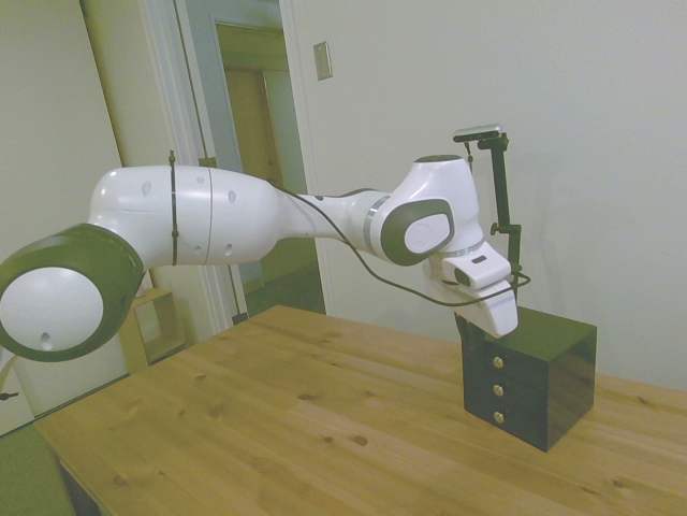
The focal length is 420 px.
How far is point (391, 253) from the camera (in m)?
0.547
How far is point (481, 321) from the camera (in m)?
0.616
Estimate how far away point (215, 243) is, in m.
0.433
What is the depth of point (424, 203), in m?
0.546
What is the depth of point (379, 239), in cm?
54.7
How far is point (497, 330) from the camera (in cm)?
58.2
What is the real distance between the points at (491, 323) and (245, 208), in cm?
37.1
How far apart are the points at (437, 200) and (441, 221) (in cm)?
2.9
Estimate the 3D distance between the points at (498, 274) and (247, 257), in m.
0.332
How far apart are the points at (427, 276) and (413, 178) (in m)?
0.221
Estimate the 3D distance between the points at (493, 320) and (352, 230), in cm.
23.1
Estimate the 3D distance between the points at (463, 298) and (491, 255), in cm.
8.3
